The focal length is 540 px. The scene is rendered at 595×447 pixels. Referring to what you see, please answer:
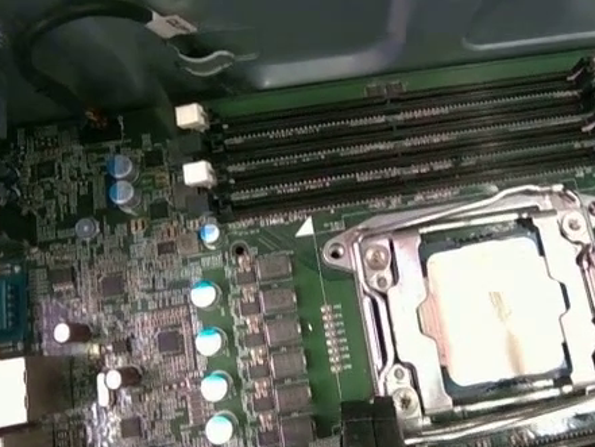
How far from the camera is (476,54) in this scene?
0.633 ft

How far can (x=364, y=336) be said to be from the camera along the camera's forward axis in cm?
17.6

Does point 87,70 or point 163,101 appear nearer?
point 87,70

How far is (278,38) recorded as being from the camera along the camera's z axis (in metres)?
0.172

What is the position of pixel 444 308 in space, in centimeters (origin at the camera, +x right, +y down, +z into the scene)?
(4.7, 2.7, 17.0)

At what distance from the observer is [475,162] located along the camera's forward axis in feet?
0.611

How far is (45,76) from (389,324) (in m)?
0.127

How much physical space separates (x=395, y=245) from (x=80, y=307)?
0.106m

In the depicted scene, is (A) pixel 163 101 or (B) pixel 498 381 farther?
(A) pixel 163 101

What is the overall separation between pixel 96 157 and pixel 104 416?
3.40 inches

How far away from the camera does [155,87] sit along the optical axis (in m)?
0.185

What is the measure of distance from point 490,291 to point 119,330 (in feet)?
0.398

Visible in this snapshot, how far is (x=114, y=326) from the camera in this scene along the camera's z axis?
17.9 centimetres

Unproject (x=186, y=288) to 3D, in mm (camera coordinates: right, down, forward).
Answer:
(-36, 21, 181)

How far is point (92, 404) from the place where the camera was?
17.4cm

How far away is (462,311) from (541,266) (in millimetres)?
32

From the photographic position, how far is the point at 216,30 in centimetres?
16.3

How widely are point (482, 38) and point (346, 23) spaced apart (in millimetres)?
53

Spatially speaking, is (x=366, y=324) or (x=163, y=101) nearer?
(x=366, y=324)

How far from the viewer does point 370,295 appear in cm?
17.5

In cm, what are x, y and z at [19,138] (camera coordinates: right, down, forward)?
(-9.7, -3.0, 19.4)
